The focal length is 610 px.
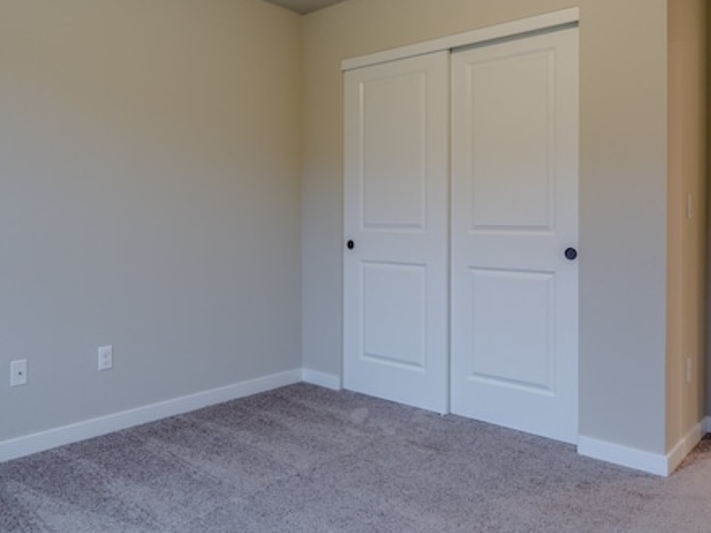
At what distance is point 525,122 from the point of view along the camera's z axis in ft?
9.89

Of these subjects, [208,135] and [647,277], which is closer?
[647,277]

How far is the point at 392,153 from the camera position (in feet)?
11.7

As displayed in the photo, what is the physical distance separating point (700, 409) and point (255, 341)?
2445 mm

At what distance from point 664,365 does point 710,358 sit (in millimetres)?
747

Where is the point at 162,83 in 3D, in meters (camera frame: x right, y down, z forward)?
(-1.04, -0.98, 3.20)

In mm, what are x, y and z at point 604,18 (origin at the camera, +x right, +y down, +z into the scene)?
(1101, -1098, 2702)

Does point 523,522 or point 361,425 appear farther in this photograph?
point 361,425

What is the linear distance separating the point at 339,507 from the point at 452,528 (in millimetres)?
421

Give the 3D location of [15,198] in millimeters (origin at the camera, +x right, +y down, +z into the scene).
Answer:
(-1523, -305, 2652)

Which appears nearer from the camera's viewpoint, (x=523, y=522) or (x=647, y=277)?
(x=523, y=522)

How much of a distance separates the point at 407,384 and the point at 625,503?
143cm

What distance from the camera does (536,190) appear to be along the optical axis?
2.99 meters

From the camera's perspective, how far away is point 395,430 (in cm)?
313

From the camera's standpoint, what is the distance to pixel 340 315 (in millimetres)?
3874

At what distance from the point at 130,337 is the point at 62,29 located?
5.05 ft

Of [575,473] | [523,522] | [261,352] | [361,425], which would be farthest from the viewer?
[261,352]

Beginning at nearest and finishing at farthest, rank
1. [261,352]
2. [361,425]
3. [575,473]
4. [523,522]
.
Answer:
[523,522]
[575,473]
[361,425]
[261,352]

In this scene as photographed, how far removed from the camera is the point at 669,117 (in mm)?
2579

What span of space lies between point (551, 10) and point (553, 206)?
92cm

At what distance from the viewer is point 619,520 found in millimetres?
2208

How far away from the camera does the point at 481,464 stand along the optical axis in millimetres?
2702

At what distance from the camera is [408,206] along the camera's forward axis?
3.51 metres
